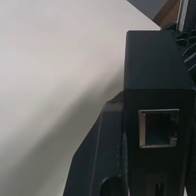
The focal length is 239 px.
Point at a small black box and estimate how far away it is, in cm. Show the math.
Position in the image: (156, 116)
Edges: (123, 122), (189, 123)
Size in pixels = sqrt((189 - 123)^2 + (123 - 122)^2) = 66 px
True size: about 1.9 cm
Distance from the camera = focal length * true size / size in pixels = 239 * 1.9 / 66 = 6.9 cm
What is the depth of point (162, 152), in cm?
7.3
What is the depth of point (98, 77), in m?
0.303
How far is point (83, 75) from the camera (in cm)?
28.8
